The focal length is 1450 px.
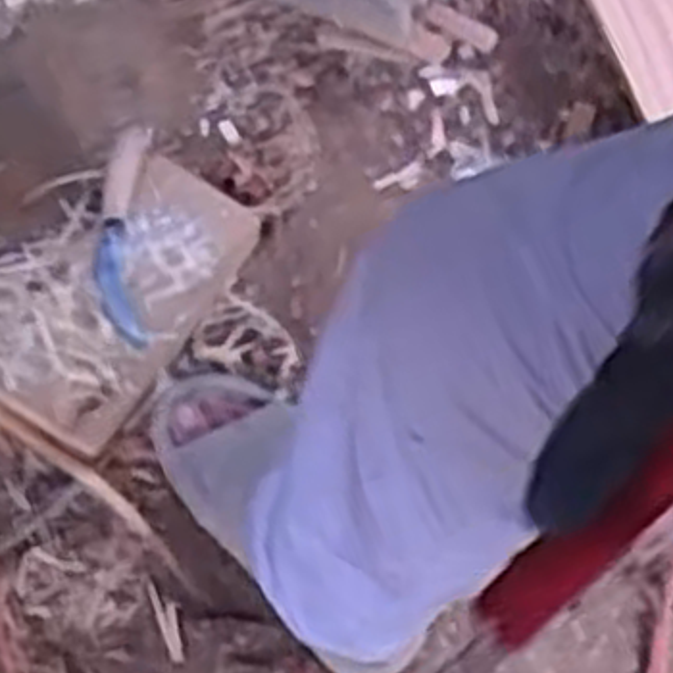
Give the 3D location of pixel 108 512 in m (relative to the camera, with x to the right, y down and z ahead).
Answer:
(-0.191, 0.147, 1.213)

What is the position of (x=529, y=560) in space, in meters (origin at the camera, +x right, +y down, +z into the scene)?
(0.051, 0.060, 0.398)

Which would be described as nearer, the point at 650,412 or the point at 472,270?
the point at 650,412

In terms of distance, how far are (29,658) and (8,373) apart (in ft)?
0.768

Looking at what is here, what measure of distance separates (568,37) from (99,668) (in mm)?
743

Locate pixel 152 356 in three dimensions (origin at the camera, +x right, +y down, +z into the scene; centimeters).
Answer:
(-15.8, 1.7, 124.4)

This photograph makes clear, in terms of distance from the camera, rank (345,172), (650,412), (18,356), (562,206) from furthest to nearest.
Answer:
(345,172) → (18,356) → (562,206) → (650,412)

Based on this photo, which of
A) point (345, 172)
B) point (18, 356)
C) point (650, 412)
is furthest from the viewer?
point (345, 172)

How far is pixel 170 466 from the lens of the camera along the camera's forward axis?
1236mm

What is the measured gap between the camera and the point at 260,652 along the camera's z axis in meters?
1.181

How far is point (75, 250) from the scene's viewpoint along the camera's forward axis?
1.298 meters

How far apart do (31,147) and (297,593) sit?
55.6 cm

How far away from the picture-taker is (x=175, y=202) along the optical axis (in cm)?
127.8

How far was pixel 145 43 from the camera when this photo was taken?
1439 millimetres

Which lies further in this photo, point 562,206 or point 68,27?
point 68,27

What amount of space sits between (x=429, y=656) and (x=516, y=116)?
514 millimetres

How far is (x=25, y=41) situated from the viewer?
144.0 centimetres

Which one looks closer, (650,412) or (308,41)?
(650,412)

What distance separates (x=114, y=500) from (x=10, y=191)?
32.9cm

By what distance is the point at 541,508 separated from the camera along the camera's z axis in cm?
39.7

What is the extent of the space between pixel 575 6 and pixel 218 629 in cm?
69.5

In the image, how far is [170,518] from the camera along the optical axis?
122.3 cm

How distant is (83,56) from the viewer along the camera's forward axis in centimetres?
143.3
